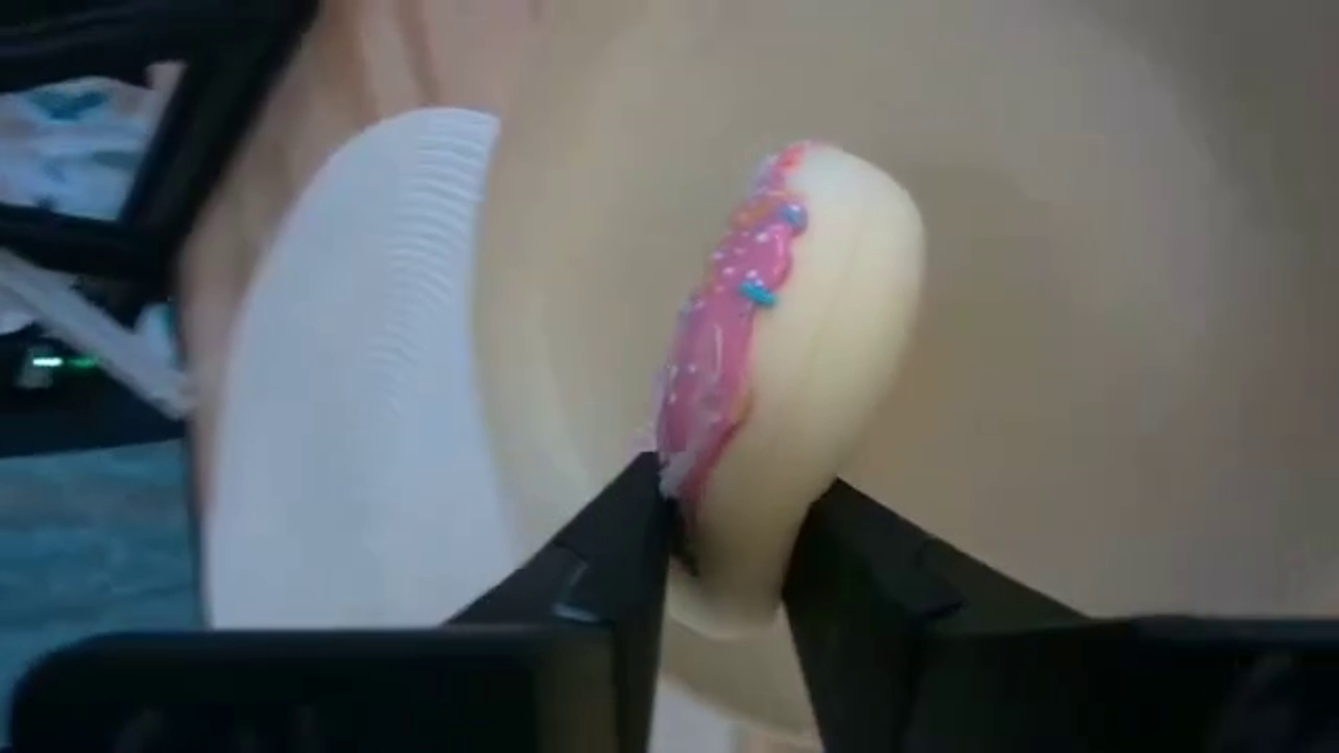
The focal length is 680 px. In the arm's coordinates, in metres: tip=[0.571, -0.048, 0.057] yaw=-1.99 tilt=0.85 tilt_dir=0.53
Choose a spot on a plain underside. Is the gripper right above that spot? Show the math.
Plain underside: pixel (806, 492)
Where the gripper would land: (872, 473)
Error right in the picture ~ 0.022 m, after correcting for the viewing angle (in raw pixels, the point is left of the landing spot)
Error up in the picture ~ 0.001 m
Picture right, in the arm's axes = (cos(yaw), sin(yaw)) = (cos(-1.99), sin(-1.99)) = (-0.407, -0.913)
Picture up, in the arm's axes = (-sin(yaw), cos(yaw)) = (0.913, -0.407)
Move = error right * picture right + error up * picture up = 0.022 * (-0.407, -0.913) + 0.001 * (0.913, -0.407) = (-0.008, -0.020) m
Target = tip + move = (0.571, -0.048) + (-0.008, -0.020) = (0.563, -0.068) m
Length of the move = sqrt((-0.008)**2 + (-0.020)**2) = 0.022 m
Lined up (within 0.02 m)? 0.022 >= 0.02, so no
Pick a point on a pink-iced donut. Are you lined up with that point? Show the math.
Pink-iced donut: pixel (785, 377)
Where the gripper would land: (872, 473)
Error right in the picture ~ 0.024 m, after correcting for the viewing angle (in raw pixels, the point is left of the landing spot)
Error up in the picture ~ 0.015 m
Picture right, in the arm's axes = (cos(yaw), sin(yaw)) = (cos(-1.99), sin(-1.99)) = (-0.407, -0.913)
Picture up, in the arm's axes = (-sin(yaw), cos(yaw)) = (0.913, -0.407)
Move = error right * picture right + error up * picture up = 0.024 * (-0.407, -0.913) + 0.015 * (0.913, -0.407) = (0.004, -0.028) m
Target = tip + move = (0.571, -0.048) + (0.004, -0.028) = (0.575, -0.076) m
Length of the move = sqrt(0.004**2 + (-0.028)**2) = 0.028 m
Lined up (within 0.02 m)? 0.028 >= 0.02, so no
